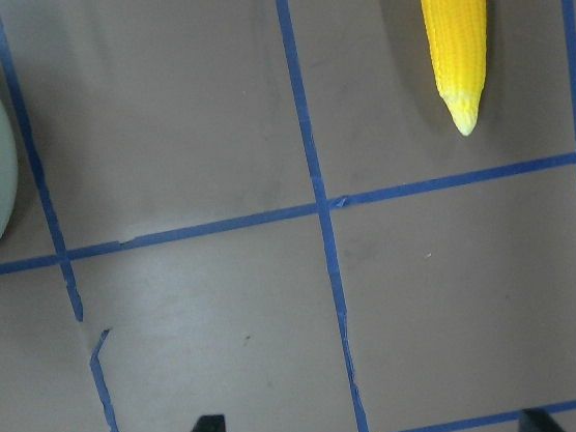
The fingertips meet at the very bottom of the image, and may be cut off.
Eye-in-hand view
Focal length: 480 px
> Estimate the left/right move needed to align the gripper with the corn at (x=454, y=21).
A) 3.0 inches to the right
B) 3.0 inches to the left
A)
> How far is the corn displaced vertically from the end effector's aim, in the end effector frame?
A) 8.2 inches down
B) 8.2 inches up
B)
